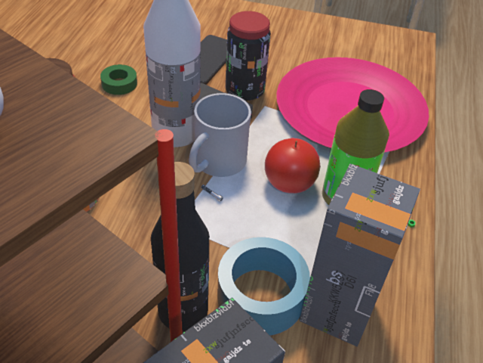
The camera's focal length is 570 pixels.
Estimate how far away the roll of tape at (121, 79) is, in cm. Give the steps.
Real size ≈ 6.0 cm
Endpoints: (100, 79), (136, 79)
Apparent size = 136 - 100 = 36 px
Distance from the camera = focal length * real size / apparent size = 570 * 6.0 / 36 = 95.0 cm
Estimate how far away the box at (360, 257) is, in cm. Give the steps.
Real size ≈ 7.1 cm
Endpoints: (319, 242), (390, 268)
Apparent size = sqrt((390 - 319)^2 + (268 - 242)^2) = 76 px
Distance from the camera = focal length * real size / apparent size = 570 * 7.1 / 76 = 53.2 cm
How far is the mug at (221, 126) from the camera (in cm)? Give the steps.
Real size ≈ 11.9 cm
Endpoints: (216, 175), (225, 93)
Apparent size = sqrt((225 - 216)^2 + (175 - 93)^2) = 82 px
Distance from the camera = focal length * real size / apparent size = 570 * 11.9 / 82 = 82.7 cm
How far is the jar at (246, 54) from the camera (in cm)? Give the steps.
Real size ≈ 6.7 cm
Endpoints: (226, 54), (268, 56)
Apparent size = sqrt((268 - 226)^2 + (56 - 54)^2) = 42 px
Distance from the camera = focal length * real size / apparent size = 570 * 6.7 / 42 = 90.9 cm
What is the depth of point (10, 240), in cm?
30.7
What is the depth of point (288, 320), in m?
0.650
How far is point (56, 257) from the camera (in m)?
0.501
